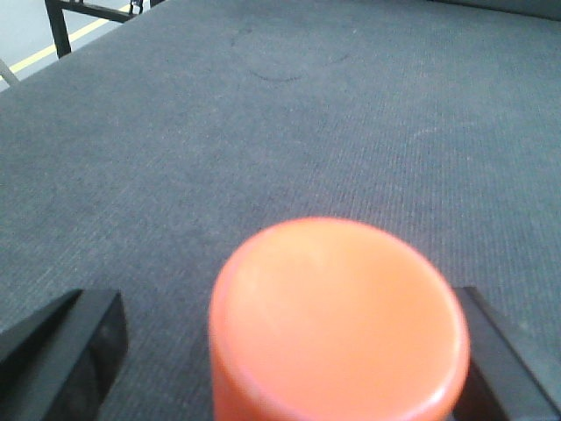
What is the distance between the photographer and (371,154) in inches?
9.03

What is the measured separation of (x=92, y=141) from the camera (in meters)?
0.217

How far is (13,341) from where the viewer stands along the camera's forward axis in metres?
0.077

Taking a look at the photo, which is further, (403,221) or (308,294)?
(403,221)

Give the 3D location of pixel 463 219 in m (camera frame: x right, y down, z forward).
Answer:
(0.086, 0.013, 0.198)

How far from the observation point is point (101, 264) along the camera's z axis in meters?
0.160

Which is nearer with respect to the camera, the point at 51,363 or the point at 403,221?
the point at 51,363

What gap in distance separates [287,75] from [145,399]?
217 millimetres

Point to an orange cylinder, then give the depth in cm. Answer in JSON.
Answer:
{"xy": [337, 317], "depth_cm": 7.3}

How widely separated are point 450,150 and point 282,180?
0.326ft

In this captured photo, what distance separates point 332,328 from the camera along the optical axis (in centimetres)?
7.1

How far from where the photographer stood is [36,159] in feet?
0.670

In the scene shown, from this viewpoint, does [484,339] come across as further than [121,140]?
No

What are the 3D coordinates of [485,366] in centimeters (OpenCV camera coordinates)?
(3.7, 3.0, 7.6)

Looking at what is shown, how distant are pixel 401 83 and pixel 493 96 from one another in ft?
0.201

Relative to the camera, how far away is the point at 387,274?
0.263 feet

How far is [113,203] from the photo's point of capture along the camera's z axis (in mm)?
186

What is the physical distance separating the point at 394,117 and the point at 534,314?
0.443 ft
